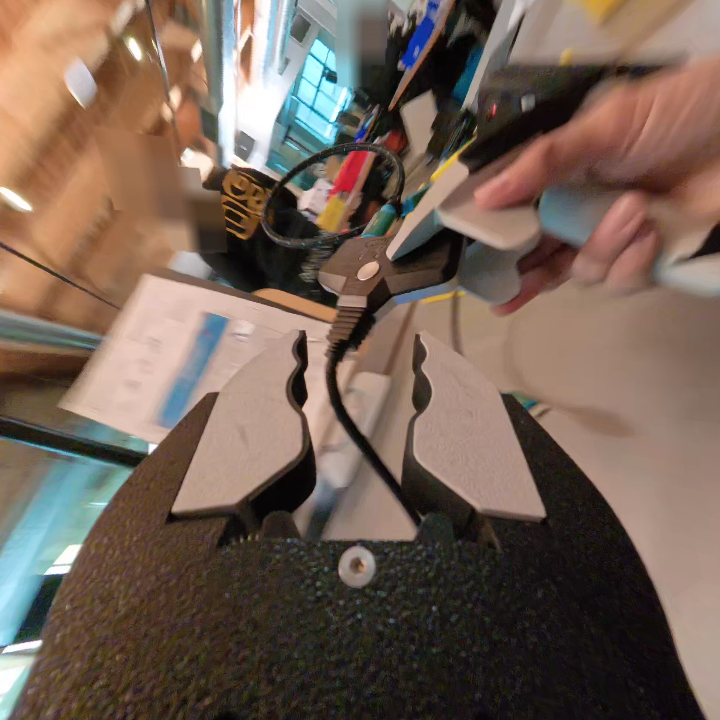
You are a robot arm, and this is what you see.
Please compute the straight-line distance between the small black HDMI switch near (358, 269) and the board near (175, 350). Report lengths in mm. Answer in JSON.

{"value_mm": 486}

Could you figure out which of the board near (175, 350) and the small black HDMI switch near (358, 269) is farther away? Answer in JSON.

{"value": "board"}

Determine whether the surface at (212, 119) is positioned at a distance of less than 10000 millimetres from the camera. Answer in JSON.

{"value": true}

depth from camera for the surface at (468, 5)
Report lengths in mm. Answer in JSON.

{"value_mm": 2806}

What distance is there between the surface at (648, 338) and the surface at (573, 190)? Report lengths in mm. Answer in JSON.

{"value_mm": 164}

